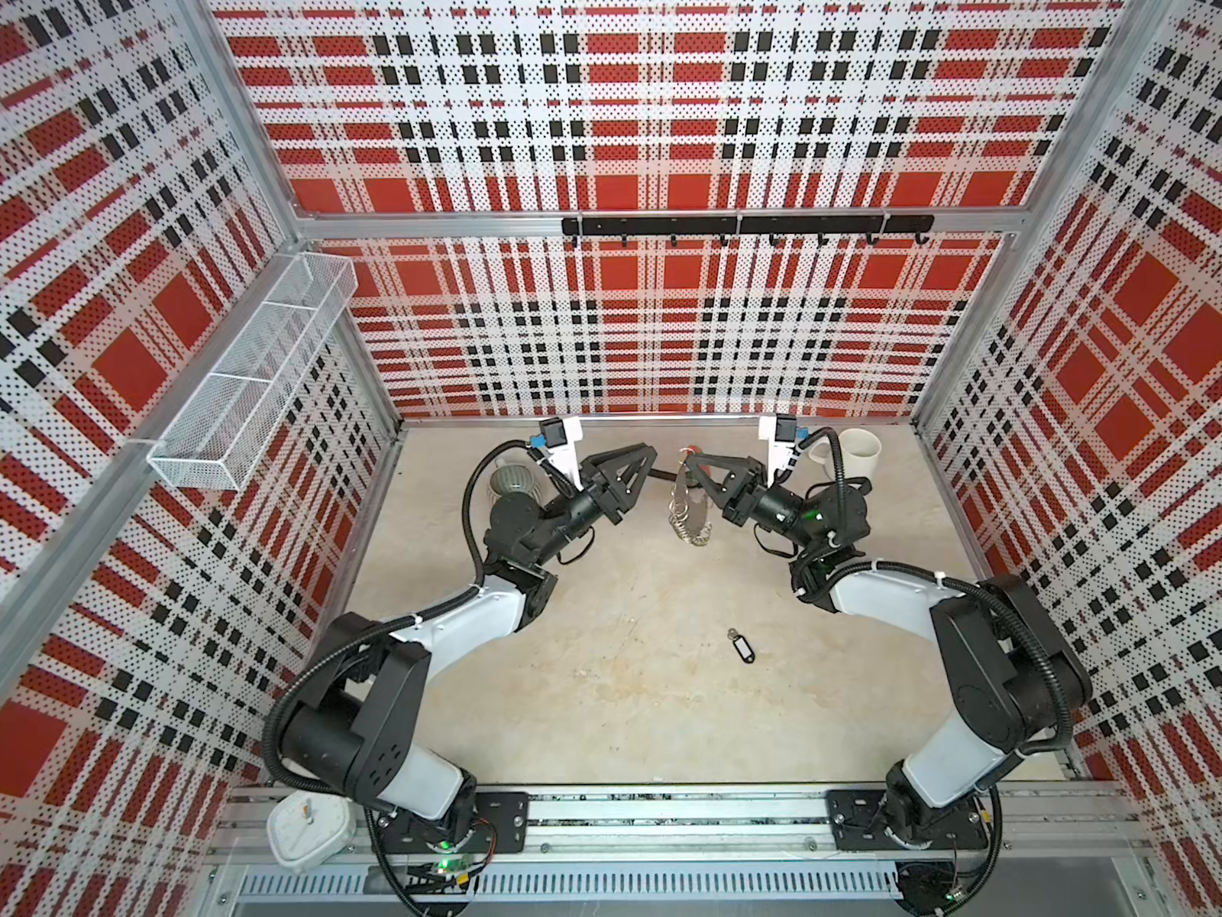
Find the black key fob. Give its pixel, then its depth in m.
(739, 642), 0.908 m
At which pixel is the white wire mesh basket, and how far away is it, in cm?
(266, 359), 80.3 cm
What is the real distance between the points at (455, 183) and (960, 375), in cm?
101.5
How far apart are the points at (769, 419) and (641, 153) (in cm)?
47.7
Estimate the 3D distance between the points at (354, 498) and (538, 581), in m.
0.661
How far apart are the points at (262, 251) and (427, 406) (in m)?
0.454
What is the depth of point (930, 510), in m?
1.077
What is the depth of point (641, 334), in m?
1.140
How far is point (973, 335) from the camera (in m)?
1.070
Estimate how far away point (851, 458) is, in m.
1.067
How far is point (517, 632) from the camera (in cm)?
65.3
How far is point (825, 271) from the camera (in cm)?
102.5
